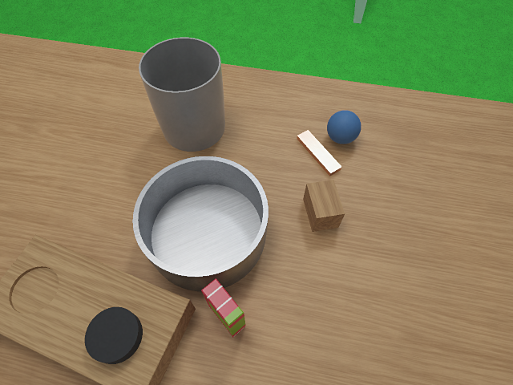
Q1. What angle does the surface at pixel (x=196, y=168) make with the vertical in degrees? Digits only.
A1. 0

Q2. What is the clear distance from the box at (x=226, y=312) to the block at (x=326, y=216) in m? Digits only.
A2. 0.11

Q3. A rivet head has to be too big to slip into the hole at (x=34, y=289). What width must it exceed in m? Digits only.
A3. 0.04

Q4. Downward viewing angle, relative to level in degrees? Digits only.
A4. 59

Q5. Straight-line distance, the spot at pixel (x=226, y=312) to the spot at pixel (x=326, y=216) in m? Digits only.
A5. 0.14

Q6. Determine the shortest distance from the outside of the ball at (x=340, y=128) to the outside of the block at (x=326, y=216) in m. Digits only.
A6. 0.07

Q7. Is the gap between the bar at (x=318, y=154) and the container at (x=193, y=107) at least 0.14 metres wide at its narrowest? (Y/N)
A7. N

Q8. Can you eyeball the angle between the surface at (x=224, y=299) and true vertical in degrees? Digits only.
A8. 90

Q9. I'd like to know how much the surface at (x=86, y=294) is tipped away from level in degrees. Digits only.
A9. 0

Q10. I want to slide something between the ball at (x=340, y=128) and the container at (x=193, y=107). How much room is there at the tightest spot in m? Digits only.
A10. 0.12

